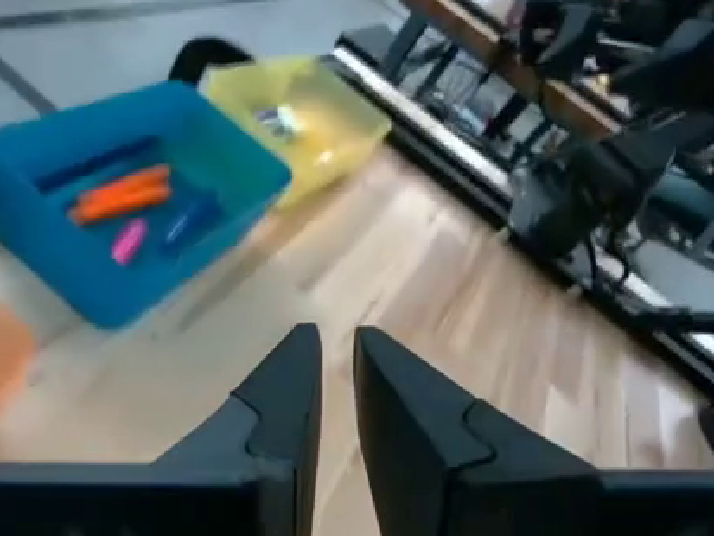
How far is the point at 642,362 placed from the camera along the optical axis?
2.274 feet

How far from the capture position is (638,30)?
0.439m

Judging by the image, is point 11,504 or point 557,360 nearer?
point 11,504

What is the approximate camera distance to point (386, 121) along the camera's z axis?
0.601 meters

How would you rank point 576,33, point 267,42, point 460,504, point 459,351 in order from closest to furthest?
point 460,504
point 576,33
point 459,351
point 267,42

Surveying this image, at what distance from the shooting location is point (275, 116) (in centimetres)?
59.9

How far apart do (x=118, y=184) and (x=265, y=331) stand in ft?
0.501

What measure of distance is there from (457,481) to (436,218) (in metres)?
0.611

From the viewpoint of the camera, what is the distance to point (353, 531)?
331mm

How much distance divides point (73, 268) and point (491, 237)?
521mm

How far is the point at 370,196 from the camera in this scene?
2.020 ft

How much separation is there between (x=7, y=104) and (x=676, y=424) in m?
1.854

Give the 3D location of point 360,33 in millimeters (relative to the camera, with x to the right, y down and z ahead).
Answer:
(9, -951, 2266)

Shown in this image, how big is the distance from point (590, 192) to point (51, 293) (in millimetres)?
578

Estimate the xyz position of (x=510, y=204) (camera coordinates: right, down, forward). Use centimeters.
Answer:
(19.9, -8.3, 75.8)

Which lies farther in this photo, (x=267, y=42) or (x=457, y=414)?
(x=267, y=42)

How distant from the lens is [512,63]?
167.2 cm

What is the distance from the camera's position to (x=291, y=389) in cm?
7.6

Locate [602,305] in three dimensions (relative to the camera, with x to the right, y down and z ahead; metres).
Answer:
(0.298, 0.045, 0.723)

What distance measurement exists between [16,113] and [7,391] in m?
1.742

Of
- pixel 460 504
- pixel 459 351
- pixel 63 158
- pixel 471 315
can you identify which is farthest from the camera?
pixel 471 315

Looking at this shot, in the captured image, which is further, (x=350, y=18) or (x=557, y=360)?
(x=350, y=18)

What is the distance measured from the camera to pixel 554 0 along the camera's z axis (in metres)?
0.468
